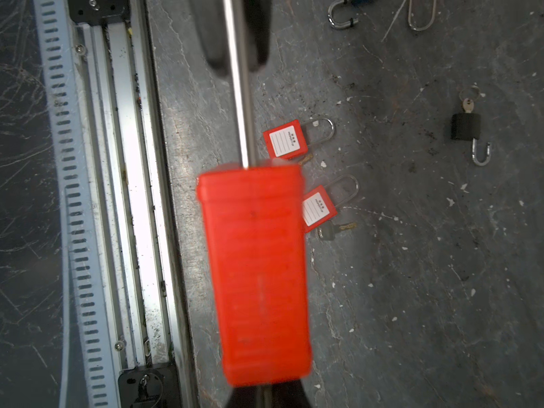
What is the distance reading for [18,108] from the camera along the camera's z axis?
0.282 m

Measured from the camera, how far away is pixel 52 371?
284mm

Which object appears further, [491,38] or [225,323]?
[491,38]

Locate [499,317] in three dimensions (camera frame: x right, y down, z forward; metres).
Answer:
(0.291, 0.136, 0.299)

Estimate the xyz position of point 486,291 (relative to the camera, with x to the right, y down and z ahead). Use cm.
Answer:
(27.3, 10.5, 29.9)

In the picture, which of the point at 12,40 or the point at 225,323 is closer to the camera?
the point at 225,323

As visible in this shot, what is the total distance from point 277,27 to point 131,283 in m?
0.356

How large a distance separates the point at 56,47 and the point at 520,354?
0.692 m

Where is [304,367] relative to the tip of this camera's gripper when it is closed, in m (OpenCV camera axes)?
(0.012, -0.011, -0.035)

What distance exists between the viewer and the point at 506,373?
0.983ft

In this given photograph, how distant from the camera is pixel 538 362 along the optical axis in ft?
0.986

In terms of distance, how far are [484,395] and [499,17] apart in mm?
450

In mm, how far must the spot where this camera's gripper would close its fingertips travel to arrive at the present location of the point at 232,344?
42

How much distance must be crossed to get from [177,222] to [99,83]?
0.192m

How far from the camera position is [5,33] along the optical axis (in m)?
0.282

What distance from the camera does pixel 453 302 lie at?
298 mm

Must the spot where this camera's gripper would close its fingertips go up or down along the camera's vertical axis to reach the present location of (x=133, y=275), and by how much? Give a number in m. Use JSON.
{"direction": "down", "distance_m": 0.035}

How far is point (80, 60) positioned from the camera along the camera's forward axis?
28.3 centimetres

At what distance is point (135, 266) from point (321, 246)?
24.0cm

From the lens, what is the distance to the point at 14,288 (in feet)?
0.925

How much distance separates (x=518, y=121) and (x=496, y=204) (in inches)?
4.02

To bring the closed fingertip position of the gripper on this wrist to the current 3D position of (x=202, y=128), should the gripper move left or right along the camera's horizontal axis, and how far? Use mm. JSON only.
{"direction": "left", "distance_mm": 86}

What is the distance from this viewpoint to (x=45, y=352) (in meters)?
0.283

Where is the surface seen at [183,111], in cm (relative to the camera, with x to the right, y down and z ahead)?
(-11.3, -11.0, 29.0)

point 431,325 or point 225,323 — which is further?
point 431,325
